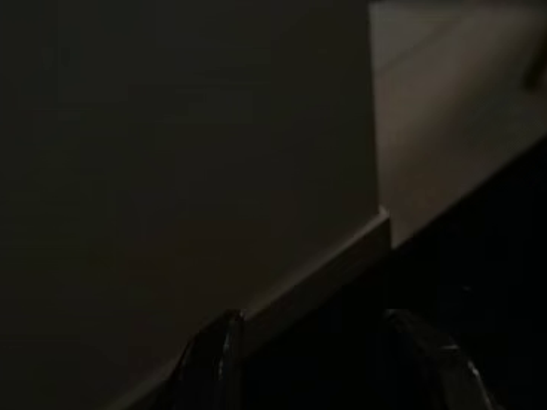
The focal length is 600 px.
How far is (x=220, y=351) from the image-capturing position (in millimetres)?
88

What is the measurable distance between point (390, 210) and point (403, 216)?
0.076 feet

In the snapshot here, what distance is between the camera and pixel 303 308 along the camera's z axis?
845mm

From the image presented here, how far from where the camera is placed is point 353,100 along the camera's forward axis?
0.670m

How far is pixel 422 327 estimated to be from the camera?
0.315 ft

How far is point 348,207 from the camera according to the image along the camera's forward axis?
788 mm

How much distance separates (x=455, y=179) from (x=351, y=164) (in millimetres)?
257

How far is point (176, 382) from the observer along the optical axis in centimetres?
8.5

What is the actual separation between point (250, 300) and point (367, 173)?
0.742ft

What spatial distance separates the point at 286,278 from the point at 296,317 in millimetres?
73

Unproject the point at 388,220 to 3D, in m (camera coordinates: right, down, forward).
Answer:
(0.160, 0.023, 0.840)

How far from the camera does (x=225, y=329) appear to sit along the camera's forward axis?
0.307 ft

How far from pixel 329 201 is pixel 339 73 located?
0.183 meters

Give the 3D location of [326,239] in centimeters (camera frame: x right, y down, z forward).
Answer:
(7.0, 4.8, 80.4)

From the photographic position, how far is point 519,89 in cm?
99.8

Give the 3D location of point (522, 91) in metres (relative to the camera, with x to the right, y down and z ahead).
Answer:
(0.404, -0.183, 0.995)

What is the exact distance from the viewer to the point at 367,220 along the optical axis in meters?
0.830
